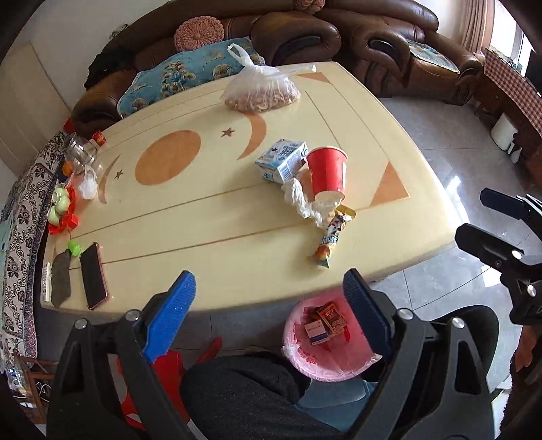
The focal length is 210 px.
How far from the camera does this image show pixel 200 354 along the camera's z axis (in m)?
0.668

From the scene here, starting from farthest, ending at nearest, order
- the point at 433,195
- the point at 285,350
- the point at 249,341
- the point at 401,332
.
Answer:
the point at 249,341, the point at 285,350, the point at 433,195, the point at 401,332

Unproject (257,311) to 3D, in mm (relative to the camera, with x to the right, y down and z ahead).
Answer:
(-53, 354, 730)

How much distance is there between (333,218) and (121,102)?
1.424 meters

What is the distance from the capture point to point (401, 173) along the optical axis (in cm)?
38.0

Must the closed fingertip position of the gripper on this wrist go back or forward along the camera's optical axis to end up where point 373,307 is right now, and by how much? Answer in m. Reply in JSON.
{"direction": "back", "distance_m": 0.054}

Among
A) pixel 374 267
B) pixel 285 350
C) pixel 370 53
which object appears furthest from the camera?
pixel 370 53

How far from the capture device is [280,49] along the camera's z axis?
87.7 centimetres

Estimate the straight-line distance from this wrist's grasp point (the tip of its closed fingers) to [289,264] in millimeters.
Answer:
205

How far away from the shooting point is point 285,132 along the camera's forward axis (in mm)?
468

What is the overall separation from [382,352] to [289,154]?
0.340 meters

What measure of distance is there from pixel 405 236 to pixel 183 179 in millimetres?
474

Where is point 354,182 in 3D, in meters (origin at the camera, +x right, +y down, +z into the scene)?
(0.164, -0.069, 0.383)

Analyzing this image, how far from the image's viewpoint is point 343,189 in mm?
328

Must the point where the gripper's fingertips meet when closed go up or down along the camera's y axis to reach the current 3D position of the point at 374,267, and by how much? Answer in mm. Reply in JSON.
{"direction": "down", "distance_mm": 48}

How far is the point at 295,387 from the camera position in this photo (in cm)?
35.6

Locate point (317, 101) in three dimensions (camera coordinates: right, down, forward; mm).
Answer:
(133, -331, 518)

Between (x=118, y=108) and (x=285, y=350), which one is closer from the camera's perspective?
(x=285, y=350)

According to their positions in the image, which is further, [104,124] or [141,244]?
[104,124]

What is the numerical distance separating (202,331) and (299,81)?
990mm

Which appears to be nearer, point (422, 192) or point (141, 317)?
point (141, 317)

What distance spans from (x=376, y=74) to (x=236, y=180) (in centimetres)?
134.9

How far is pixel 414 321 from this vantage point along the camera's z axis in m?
0.063

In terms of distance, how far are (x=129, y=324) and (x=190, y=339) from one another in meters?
0.829

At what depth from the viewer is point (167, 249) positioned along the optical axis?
36.6 centimetres

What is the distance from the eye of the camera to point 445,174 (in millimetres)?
878

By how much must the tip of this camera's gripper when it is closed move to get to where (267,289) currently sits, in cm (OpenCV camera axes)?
(-0.6, 7.9, 18.5)
